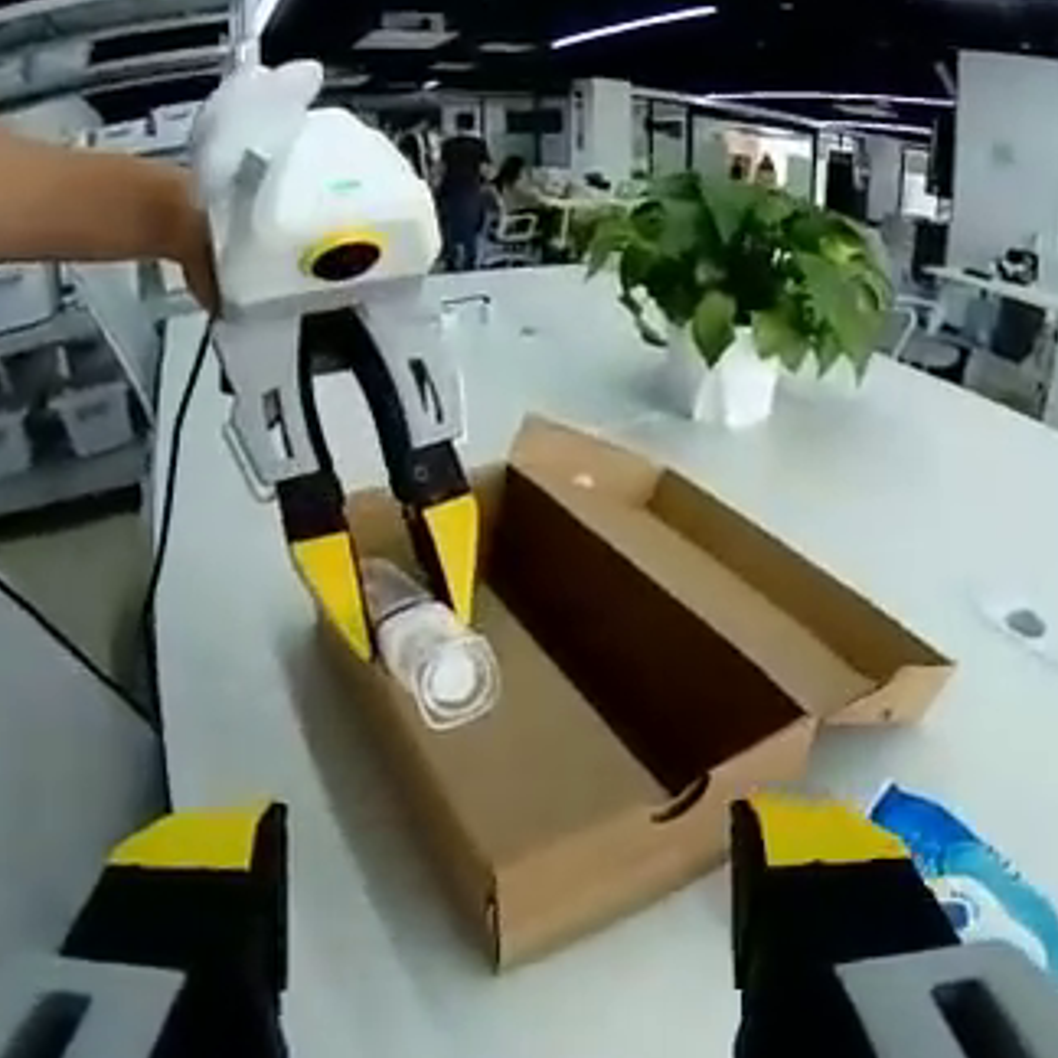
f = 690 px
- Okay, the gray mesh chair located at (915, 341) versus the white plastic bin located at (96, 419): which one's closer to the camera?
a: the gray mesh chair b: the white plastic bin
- b
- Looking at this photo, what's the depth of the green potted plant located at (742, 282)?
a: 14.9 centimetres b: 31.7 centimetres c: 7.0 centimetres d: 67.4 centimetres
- d
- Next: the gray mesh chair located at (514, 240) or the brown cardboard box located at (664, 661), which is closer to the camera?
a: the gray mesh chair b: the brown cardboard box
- b
